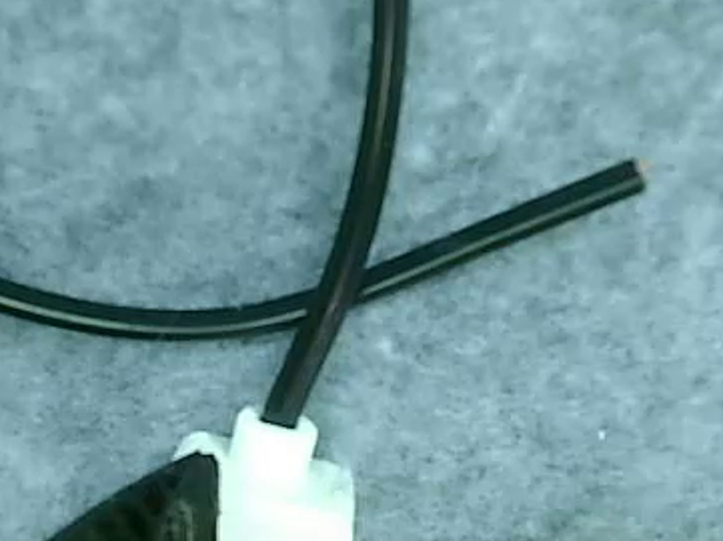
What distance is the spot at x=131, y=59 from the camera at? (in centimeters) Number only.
11.0
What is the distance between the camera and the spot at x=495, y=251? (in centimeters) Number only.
12.5
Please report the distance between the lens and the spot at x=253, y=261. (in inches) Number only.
4.8
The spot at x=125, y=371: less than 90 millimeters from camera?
nope
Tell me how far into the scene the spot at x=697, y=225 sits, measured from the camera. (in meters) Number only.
0.125
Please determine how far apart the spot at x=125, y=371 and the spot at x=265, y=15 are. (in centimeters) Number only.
5.3
